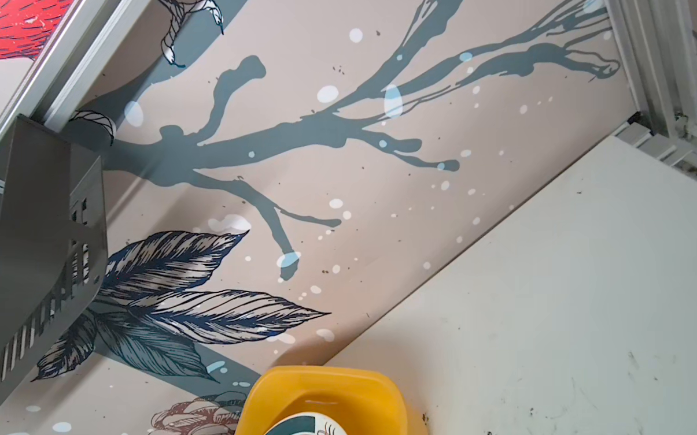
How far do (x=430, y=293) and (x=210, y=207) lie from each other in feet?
0.906

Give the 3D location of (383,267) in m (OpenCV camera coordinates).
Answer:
(0.043, 0.062, 0.497)

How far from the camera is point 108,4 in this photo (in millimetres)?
255

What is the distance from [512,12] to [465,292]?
264 millimetres

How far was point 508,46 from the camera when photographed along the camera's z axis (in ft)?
1.261

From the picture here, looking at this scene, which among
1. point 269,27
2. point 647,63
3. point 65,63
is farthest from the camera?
point 647,63

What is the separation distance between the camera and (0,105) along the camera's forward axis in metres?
0.310

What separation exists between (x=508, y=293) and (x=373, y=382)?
6.55 inches

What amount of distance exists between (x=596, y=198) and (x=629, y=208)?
0.032 meters

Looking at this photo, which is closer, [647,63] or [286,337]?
[647,63]

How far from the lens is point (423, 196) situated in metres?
0.455

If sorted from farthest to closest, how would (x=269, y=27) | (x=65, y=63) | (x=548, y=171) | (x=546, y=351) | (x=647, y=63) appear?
1. (x=548, y=171)
2. (x=647, y=63)
3. (x=546, y=351)
4. (x=269, y=27)
5. (x=65, y=63)

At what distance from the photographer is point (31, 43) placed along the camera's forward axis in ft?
0.965

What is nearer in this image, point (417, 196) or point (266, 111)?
point (266, 111)

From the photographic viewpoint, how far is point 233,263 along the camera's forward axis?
0.444 metres

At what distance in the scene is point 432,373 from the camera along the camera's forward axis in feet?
1.382

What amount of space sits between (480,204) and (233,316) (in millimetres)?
332

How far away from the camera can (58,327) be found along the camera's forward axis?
9.34 inches

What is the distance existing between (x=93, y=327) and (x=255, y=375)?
0.219 metres

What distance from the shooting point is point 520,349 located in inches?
14.89

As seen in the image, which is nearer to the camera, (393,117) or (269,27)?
(269,27)

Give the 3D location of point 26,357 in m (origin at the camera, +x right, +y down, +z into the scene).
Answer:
(-0.216, 0.088, 0.243)

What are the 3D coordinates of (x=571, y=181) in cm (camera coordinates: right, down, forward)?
(24.1, -3.5, 44.2)
